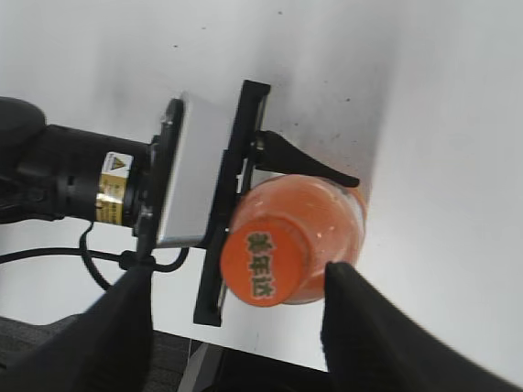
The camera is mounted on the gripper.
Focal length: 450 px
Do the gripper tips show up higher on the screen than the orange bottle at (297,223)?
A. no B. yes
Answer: A.
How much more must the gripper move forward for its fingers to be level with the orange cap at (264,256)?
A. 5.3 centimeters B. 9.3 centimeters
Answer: A.
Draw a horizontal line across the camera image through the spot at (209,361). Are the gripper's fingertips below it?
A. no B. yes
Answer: A.
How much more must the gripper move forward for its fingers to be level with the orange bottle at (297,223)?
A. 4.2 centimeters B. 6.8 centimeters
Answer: B.
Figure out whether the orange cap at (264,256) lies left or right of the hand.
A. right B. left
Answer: A.
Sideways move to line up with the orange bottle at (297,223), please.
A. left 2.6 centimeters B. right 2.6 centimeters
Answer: B.
